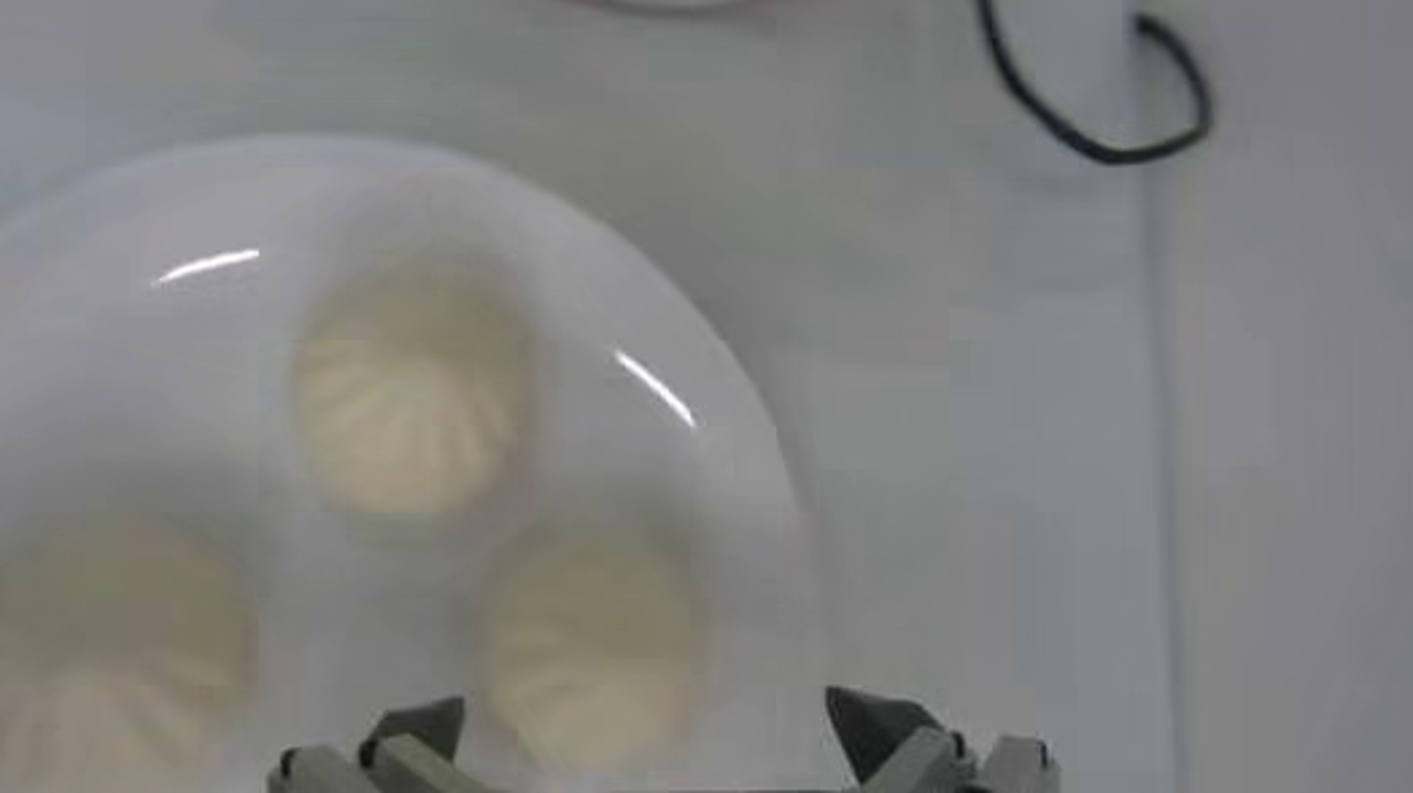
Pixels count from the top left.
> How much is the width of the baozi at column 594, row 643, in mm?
It measures about 85 millimeters.
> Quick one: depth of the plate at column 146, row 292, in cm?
Approximately 28.1 centimeters.
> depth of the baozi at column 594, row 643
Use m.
Roughly 0.332 meters from the viewpoint.
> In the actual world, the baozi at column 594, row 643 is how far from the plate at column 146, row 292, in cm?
~19.2 centimeters
